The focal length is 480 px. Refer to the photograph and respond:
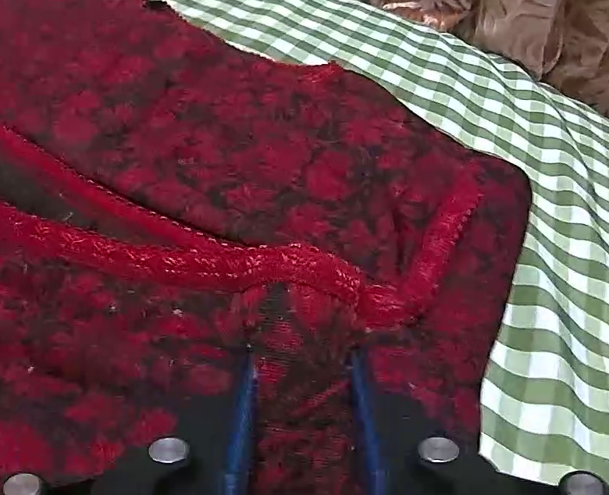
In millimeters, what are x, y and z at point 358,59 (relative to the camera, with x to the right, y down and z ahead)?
(44, -152, 370)

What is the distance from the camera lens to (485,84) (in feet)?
1.26

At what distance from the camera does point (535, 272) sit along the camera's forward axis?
0.839 feet

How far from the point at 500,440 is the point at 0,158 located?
0.24 meters

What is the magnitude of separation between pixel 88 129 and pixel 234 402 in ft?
0.50

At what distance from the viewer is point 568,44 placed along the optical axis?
0.39m

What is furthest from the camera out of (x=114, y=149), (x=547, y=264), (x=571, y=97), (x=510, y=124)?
(x=571, y=97)

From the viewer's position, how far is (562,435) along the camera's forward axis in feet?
0.60

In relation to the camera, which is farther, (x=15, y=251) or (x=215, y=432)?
(x=15, y=251)

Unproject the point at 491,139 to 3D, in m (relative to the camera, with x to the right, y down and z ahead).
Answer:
(0.142, -0.082, 0.342)

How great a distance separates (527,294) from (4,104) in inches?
11.28

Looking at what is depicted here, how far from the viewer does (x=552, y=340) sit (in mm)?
223

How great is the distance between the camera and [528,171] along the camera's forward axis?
0.33m

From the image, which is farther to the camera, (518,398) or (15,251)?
(518,398)

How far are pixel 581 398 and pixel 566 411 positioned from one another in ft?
0.06

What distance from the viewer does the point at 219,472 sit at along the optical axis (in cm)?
7.3

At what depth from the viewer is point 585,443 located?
186 mm

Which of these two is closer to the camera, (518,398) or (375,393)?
(375,393)

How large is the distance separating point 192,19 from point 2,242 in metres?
0.28

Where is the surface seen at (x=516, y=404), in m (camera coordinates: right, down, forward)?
(0.096, 0.071, 0.197)

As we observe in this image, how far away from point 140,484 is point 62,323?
3.80 inches

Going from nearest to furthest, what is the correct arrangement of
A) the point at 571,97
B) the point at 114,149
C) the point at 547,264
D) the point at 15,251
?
the point at 15,251 < the point at 114,149 < the point at 547,264 < the point at 571,97

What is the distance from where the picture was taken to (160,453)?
75 millimetres
